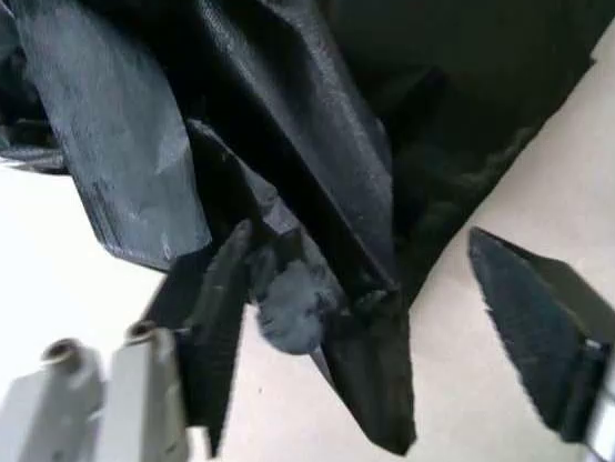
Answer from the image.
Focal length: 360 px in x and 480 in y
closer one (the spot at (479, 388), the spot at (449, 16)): spot at (449, 16)
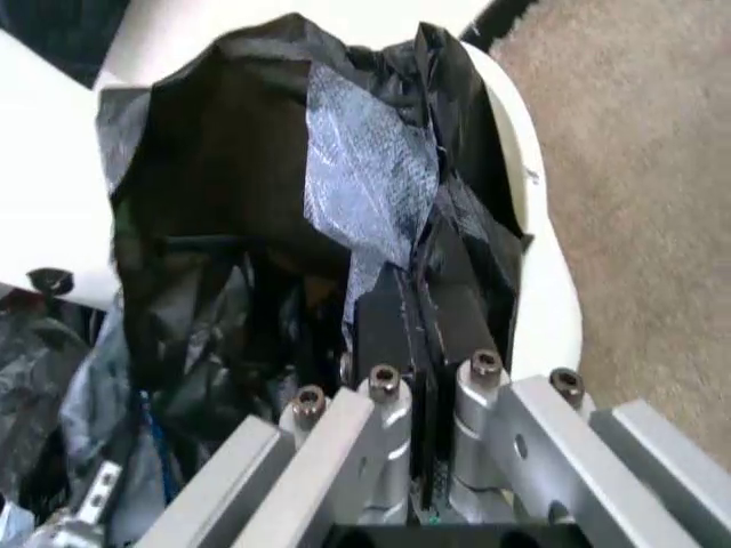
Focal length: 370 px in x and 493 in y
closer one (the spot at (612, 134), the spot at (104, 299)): spot at (612, 134)
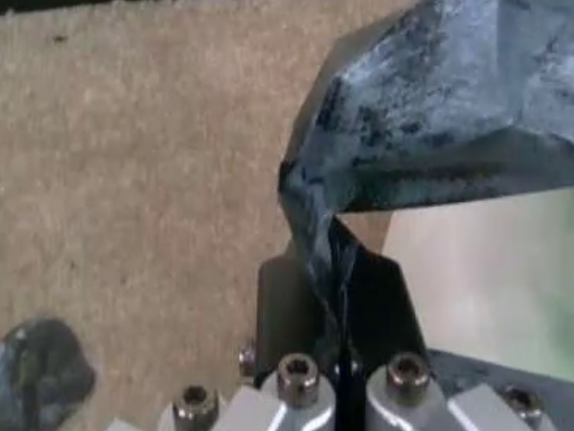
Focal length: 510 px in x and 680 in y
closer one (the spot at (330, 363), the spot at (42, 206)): spot at (330, 363)
